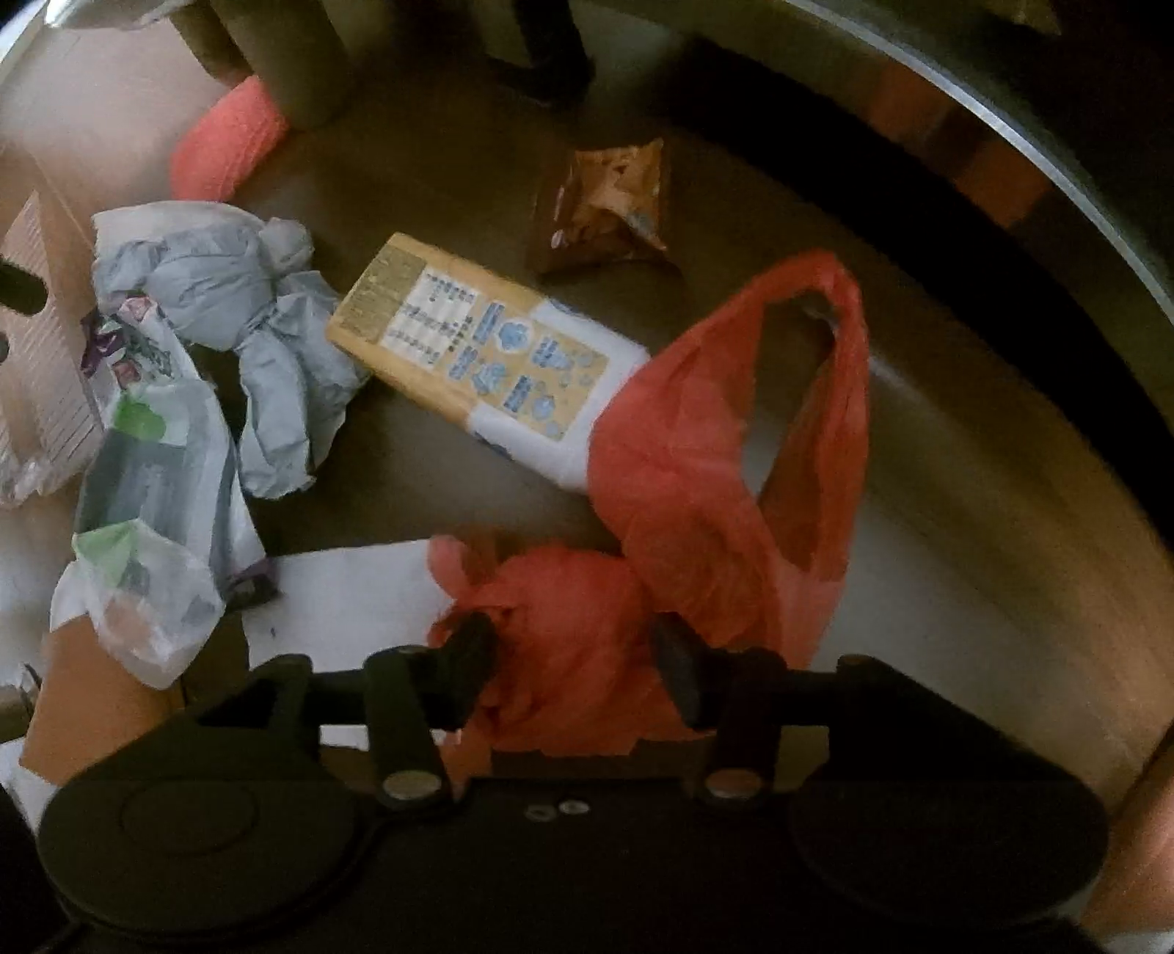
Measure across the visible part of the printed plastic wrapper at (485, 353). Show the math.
Physical size: about 5.0 cm
Edge pixels: (449, 419), (523, 286)
Size in pixels = sqrt((523 - 449)^2 + (419 - 286)^2) = 152 px
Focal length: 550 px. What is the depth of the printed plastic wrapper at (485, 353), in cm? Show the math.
Depth = focal length * physical size / size in pixels = 550 * 5.0 / 152 = 18.1 cm
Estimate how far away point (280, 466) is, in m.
0.19
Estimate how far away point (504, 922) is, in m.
0.04
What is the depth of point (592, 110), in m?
0.20
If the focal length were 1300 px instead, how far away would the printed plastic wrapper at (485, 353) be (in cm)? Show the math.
Depth = focal length * physical size / size in pixels = 1300 * 5.0 / 152 = 42.8 cm
